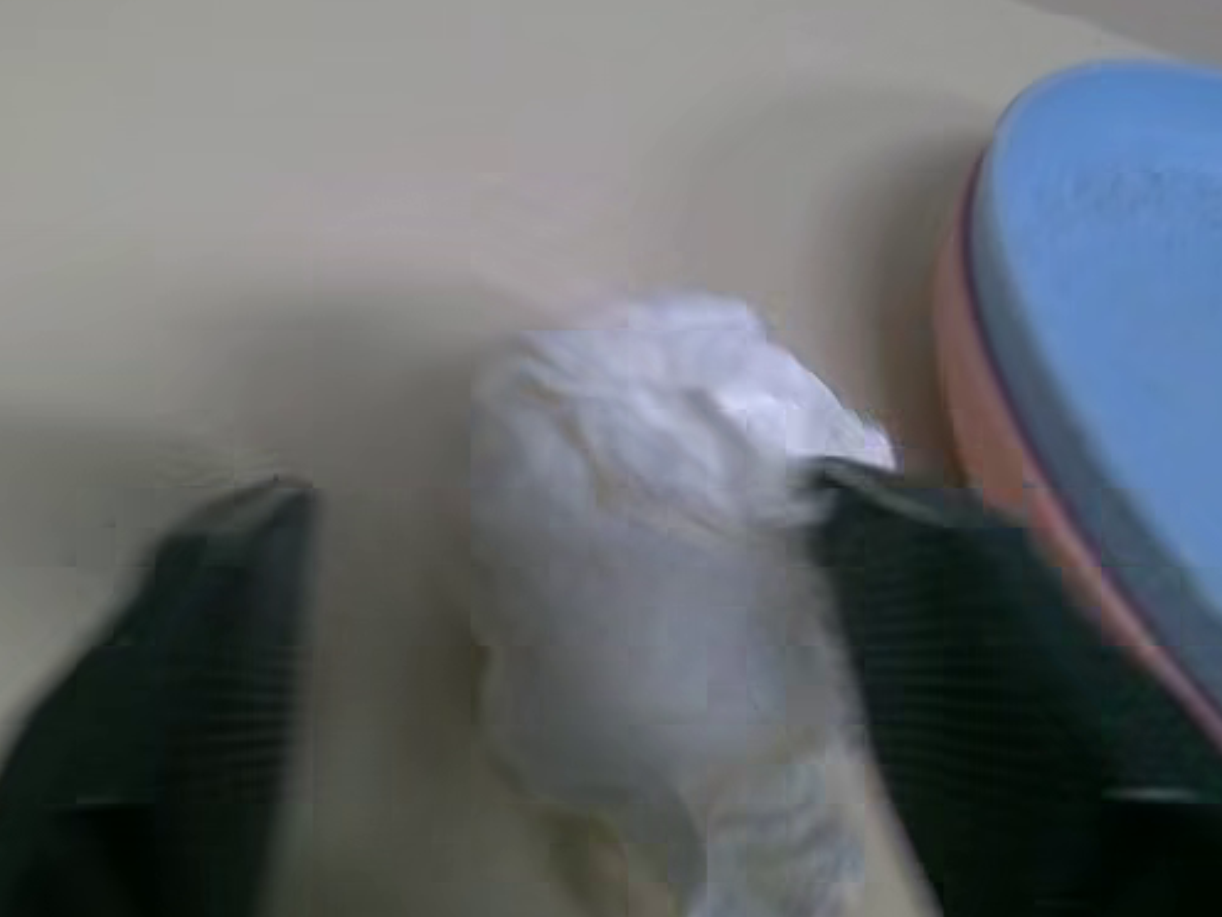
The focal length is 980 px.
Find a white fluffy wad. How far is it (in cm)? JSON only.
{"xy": [663, 696], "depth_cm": 9.2}
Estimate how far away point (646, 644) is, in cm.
9.4
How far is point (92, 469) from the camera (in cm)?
12.2
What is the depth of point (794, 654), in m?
0.094
